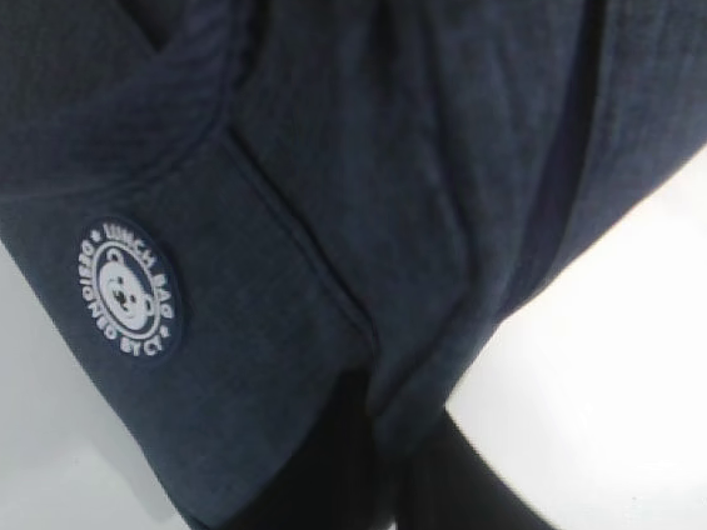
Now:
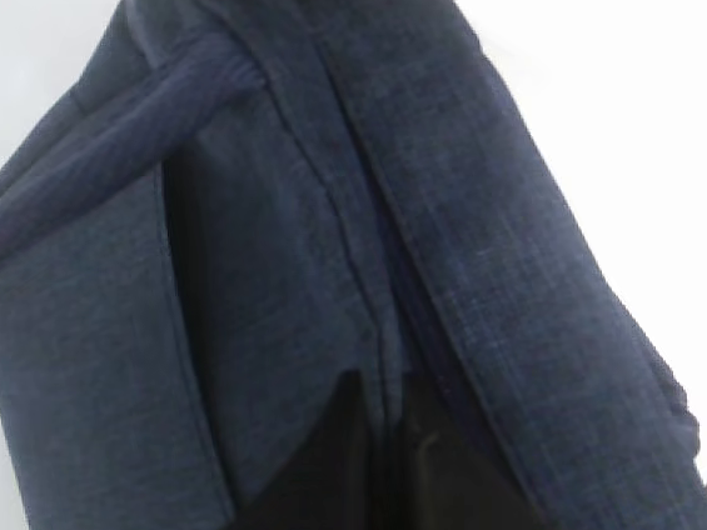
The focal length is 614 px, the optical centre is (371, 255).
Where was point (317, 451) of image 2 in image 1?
on the gripper
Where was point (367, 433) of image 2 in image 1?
on the gripper
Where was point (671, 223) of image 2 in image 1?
out of view
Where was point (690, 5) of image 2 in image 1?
out of view
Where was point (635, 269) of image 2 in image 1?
out of view
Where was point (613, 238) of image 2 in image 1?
out of view
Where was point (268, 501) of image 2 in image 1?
on the gripper
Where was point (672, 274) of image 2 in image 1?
out of view
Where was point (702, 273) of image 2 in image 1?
out of view
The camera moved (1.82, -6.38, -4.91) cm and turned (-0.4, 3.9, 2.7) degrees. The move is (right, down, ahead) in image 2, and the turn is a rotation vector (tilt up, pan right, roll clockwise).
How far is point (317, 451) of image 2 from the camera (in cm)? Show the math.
In image 1: it moves with the camera, so can't triangulate
Depth by eye: about 8.8 cm
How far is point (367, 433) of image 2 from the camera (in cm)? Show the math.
In image 1: it moves with the camera, so can't triangulate
Depth by eye: about 9.4 cm
